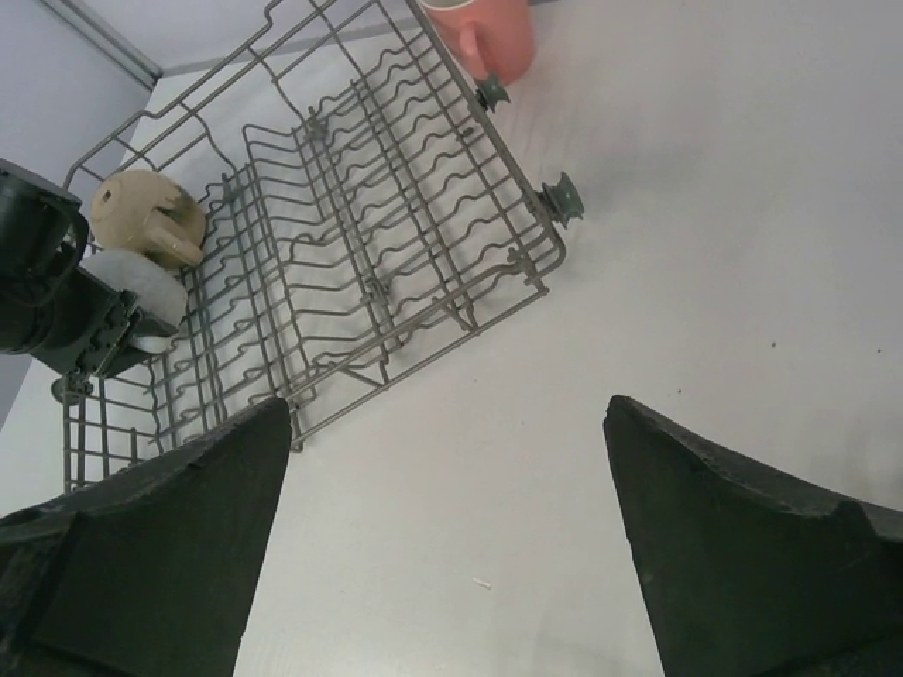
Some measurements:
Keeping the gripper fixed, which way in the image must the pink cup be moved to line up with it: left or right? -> left
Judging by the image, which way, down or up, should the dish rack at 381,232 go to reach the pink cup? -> up
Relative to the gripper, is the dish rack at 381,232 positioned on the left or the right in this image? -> left
